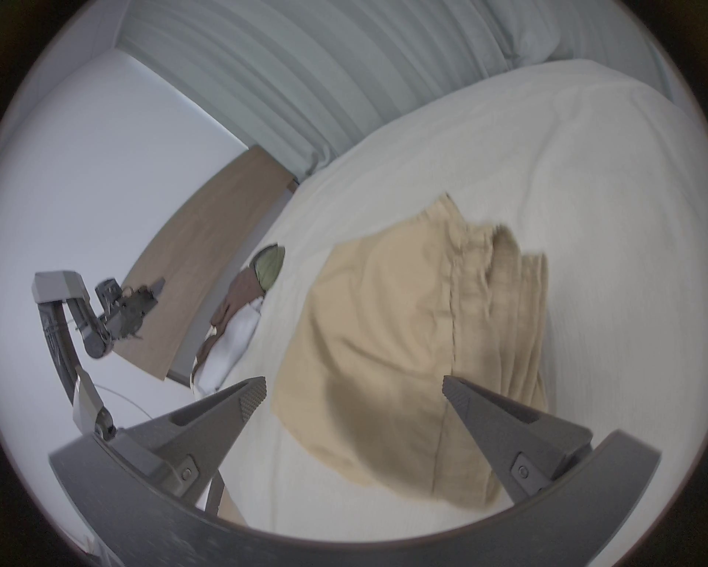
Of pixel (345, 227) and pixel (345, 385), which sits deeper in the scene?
Pixel (345, 227)
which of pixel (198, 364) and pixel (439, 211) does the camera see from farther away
Pixel (198, 364)
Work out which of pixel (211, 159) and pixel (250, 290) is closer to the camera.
Pixel (250, 290)
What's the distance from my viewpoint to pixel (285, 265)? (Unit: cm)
51.4cm
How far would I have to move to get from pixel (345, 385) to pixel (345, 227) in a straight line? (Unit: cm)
30.8cm
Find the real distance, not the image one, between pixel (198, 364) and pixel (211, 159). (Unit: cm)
124.1cm
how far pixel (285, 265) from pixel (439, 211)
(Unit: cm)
42.8cm
